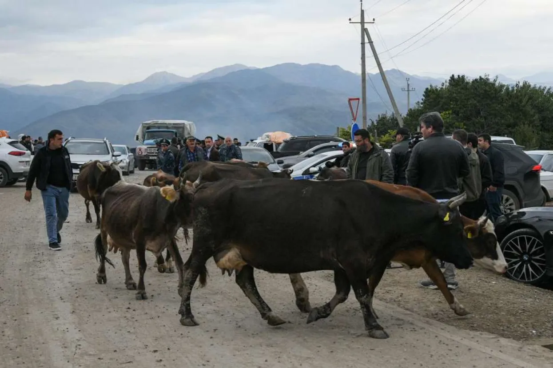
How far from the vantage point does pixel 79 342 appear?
296 inches

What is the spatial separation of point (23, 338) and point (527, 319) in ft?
18.0

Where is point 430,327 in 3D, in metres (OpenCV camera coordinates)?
(1.63, 1.52, 7.99)

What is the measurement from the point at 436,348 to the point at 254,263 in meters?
2.08

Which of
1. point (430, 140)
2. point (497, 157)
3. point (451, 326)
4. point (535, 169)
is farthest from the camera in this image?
point (535, 169)

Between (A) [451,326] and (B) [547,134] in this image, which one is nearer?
(A) [451,326]

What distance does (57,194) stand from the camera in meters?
13.8

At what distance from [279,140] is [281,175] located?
39213mm

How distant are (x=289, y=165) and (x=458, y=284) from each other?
523 inches

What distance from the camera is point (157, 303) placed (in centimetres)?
930

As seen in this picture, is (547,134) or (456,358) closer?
(456,358)

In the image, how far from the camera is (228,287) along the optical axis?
405 inches

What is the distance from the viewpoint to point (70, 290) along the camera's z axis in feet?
33.3

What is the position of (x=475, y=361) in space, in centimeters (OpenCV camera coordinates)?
(177, 158, 674)

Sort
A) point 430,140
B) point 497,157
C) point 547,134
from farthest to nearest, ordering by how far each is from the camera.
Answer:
point 547,134, point 497,157, point 430,140

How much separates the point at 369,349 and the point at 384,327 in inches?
35.6

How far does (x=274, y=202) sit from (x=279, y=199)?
0.07 meters

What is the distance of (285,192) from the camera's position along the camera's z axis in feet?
26.2

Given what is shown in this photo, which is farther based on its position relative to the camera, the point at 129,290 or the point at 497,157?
the point at 497,157

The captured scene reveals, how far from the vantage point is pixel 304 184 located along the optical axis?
805 cm

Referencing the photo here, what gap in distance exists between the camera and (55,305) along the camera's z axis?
9242mm

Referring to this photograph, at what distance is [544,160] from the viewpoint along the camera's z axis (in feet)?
74.8

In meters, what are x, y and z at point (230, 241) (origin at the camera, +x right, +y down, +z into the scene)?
(-0.49, 0.61, 8.10)
